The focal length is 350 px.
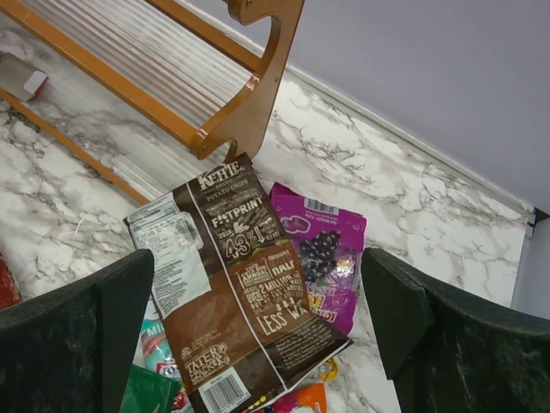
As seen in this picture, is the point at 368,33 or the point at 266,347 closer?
the point at 266,347

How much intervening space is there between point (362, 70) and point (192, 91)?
280 mm

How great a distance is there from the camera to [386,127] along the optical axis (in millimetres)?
622

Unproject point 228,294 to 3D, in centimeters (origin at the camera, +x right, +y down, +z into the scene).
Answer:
(-4.8, 9.2, 36.5)

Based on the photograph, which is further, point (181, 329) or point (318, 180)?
point (318, 180)

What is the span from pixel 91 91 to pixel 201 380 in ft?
1.452

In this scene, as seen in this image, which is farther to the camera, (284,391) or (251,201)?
(251,201)

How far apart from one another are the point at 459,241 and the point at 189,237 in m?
0.411

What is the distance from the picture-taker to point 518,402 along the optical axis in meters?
0.061

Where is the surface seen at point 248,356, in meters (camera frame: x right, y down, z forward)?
(-0.025, 0.145, 0.338)

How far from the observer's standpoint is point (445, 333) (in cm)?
8.1

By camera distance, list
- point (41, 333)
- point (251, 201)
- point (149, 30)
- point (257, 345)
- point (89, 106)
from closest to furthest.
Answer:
point (41, 333) < point (257, 345) < point (251, 201) < point (89, 106) < point (149, 30)

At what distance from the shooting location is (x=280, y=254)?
1.303 ft

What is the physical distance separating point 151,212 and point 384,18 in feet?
1.376

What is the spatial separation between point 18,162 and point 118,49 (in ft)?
0.794

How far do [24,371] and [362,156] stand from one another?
1.836 feet

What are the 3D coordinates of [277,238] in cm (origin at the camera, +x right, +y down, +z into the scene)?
(0.3, 3.7, 40.7)

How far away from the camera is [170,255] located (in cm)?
40.8

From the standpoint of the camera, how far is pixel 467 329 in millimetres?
72

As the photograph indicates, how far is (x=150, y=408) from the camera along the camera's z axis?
340 mm

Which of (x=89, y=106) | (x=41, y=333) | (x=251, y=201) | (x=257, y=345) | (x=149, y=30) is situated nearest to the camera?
(x=41, y=333)

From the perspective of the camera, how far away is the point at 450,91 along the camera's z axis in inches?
21.18

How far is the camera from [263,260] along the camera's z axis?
38.8cm
